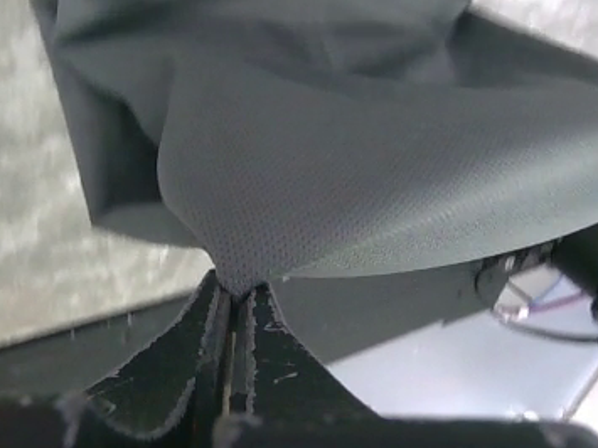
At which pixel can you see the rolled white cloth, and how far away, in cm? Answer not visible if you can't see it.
not visible
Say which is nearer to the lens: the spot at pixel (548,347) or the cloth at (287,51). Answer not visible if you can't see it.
The cloth at (287,51)
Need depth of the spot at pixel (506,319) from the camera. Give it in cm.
64.8 cm
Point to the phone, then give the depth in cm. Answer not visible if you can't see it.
not visible
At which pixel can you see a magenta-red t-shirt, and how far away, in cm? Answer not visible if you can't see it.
not visible
